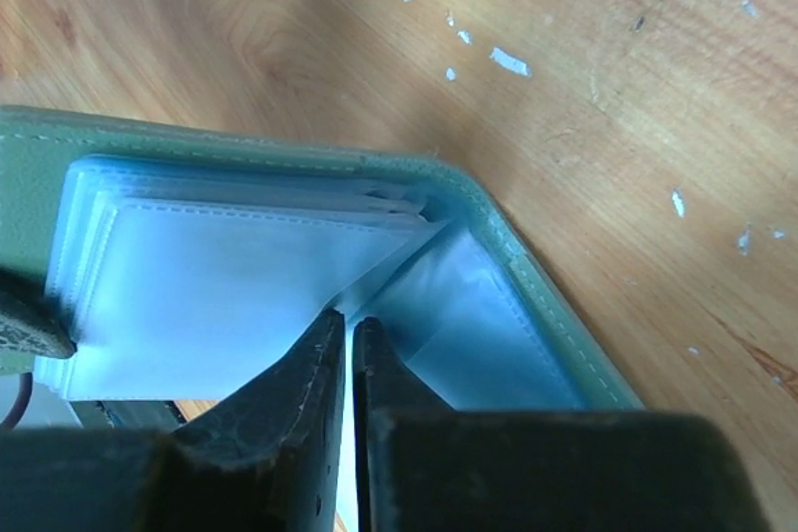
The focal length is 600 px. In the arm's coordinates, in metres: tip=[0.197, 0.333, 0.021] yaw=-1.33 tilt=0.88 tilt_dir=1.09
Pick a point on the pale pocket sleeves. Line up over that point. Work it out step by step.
Pale pocket sleeves: pixel (223, 285)
Where the gripper would land: (366, 315)
Gap right in the image ≈ -0.002 m
Gap up in the image ≈ 0.021 m
Image right, in the arm's axes = (cos(yaw), sin(yaw)) = (cos(-1.33), sin(-1.33)) = (0.238, -0.971)
Image up, in the arm's axes = (-sin(yaw), cos(yaw)) = (0.971, 0.238)
Move = gap right · image right + gap up · image up = -0.002 · (0.238, -0.971) + 0.021 · (0.971, 0.238) = (0.020, 0.007) m
Target = tip + move = (0.197, 0.333) + (0.020, 0.007) = (0.217, 0.340) m
Length of the move = √(0.020² + 0.007²) = 0.021 m
Already lined up (within 0.02 m)? 0.021 ≥ 0.02, so no
